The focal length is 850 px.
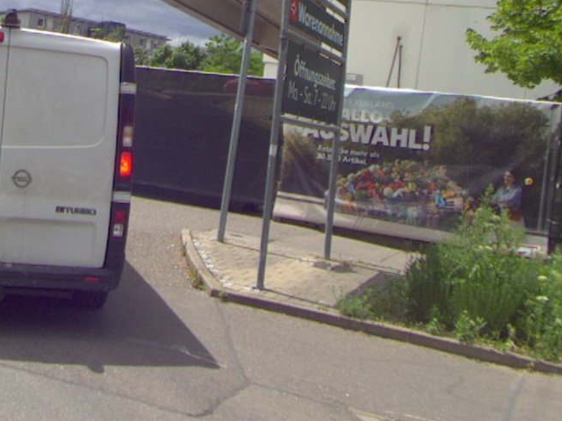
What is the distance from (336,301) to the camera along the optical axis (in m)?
7.37

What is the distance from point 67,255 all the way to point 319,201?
23.9ft

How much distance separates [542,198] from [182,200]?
197 inches

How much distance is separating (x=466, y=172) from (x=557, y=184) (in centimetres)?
104

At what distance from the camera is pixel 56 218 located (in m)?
5.33

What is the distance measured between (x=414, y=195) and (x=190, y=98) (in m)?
3.52

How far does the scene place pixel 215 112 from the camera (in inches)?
508

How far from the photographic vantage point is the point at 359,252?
11217 millimetres

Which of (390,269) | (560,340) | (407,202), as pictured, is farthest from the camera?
(407,202)

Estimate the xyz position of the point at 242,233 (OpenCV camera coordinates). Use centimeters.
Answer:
(-52, 28, 1117)

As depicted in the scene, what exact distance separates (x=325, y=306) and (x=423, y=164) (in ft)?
17.8

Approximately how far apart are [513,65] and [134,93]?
9.07 metres

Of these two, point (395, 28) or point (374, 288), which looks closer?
point (374, 288)

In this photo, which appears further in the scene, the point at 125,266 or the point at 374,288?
the point at 374,288

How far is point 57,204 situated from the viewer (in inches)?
209

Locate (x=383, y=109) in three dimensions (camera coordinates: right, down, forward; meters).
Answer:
(1.33, -1.35, 12.19)

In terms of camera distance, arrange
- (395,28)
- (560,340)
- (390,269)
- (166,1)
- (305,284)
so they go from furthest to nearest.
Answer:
(166,1) > (395,28) > (390,269) > (305,284) > (560,340)

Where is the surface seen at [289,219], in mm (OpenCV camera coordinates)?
(71, 126, 12696)

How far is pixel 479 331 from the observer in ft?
22.5

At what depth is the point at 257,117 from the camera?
12692 mm

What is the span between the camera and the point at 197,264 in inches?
321

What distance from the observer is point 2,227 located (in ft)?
17.0

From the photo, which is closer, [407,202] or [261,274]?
[261,274]
